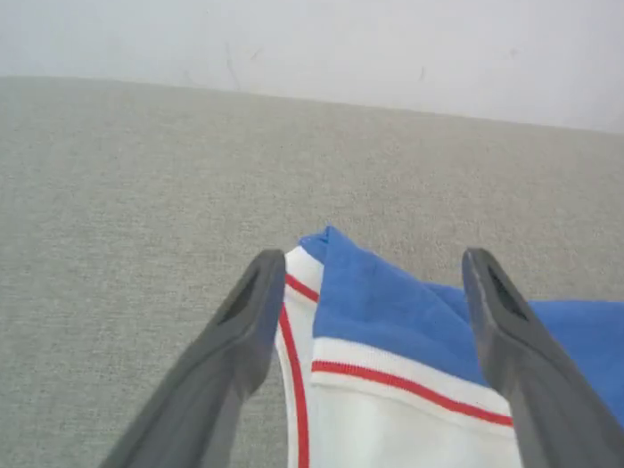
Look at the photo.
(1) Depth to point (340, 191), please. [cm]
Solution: 32.4 centimetres
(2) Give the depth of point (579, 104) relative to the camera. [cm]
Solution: 62.7 centimetres
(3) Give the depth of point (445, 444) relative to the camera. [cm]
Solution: 18.3 centimetres
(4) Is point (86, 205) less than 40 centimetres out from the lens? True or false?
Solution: True
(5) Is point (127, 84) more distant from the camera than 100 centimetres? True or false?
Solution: False
